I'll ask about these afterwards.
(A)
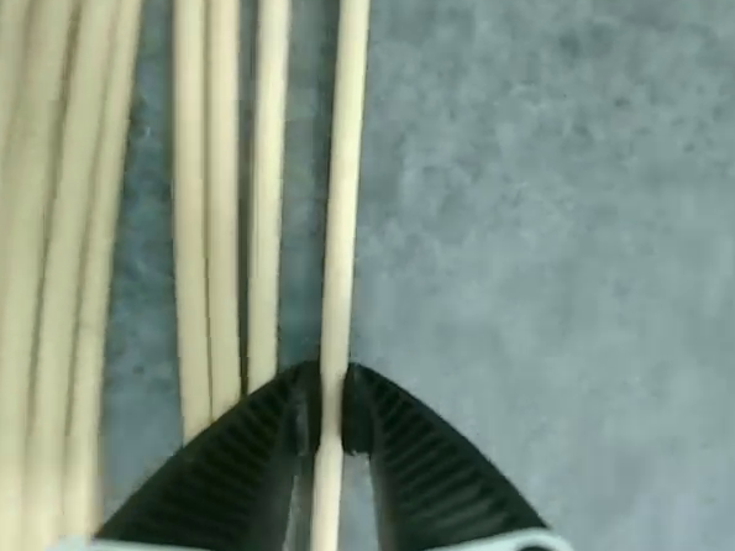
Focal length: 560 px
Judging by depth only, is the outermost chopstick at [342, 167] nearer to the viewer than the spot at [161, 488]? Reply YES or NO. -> NO
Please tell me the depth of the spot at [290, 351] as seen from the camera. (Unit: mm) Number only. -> 117
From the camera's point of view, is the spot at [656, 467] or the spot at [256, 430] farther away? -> spot at [656, 467]
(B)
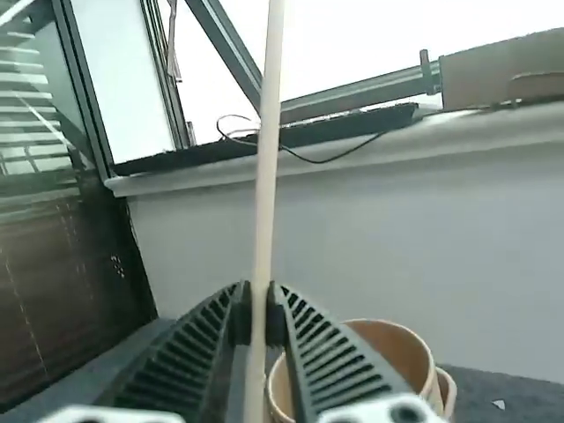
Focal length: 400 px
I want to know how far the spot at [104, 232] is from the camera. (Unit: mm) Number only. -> 646
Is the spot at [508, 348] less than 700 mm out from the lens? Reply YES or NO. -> YES
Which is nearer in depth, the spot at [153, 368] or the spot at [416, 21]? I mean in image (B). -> spot at [153, 368]
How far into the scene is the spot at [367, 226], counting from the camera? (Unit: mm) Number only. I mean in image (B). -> 446
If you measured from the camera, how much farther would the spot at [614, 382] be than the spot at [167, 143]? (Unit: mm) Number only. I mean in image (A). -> 25
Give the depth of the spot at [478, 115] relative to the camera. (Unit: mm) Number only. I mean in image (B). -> 322
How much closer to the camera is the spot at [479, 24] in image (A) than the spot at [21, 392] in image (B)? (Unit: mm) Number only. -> 425
